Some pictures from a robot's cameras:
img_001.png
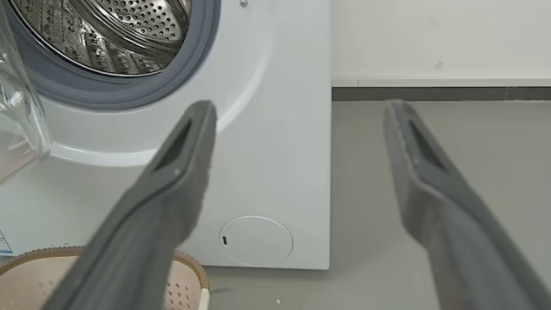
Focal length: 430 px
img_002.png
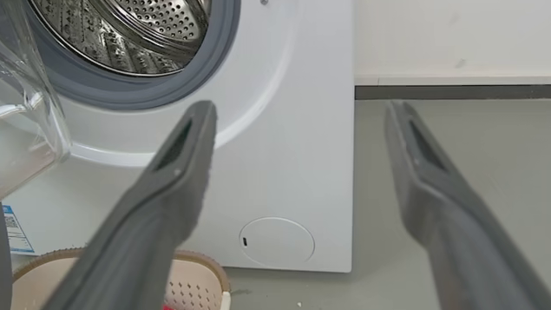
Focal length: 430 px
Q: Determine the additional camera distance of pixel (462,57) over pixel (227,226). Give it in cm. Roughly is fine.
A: 39 cm.
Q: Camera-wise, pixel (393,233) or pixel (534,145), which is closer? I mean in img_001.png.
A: Pixel (393,233).
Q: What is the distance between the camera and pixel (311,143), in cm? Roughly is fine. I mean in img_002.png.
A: 55 cm.
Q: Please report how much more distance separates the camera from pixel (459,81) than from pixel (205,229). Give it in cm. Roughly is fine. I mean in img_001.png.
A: 43 cm.
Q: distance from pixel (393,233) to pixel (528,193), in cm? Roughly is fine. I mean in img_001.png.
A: 30 cm.
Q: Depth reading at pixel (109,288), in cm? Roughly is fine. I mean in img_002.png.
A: 7 cm.
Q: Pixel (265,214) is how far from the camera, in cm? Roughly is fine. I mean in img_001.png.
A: 65 cm.
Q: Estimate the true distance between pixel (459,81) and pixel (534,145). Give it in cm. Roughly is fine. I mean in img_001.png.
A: 24 cm.
